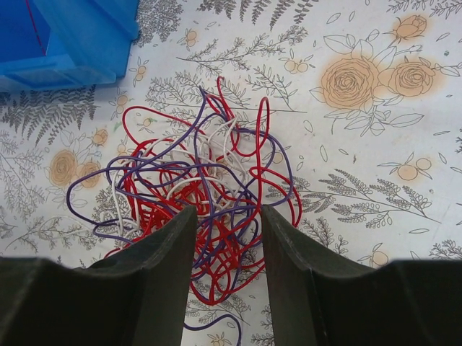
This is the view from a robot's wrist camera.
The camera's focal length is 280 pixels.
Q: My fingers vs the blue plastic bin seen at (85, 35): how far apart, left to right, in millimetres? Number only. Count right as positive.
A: -122
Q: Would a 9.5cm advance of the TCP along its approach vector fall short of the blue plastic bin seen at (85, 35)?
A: Yes.
